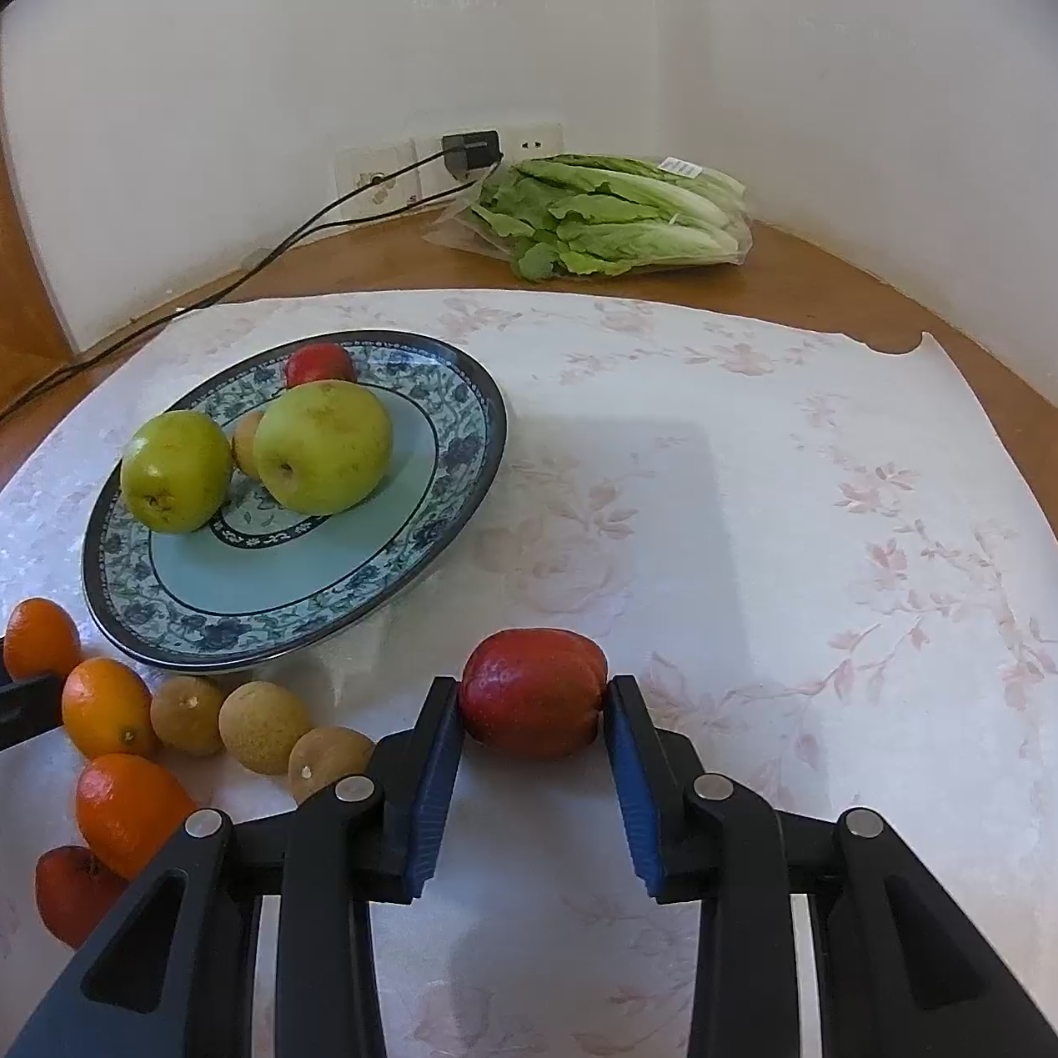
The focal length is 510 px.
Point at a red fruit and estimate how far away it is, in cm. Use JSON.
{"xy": [534, 705], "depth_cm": 10.4}
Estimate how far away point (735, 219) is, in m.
0.29
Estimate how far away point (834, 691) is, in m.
0.12
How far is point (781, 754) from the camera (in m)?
0.12
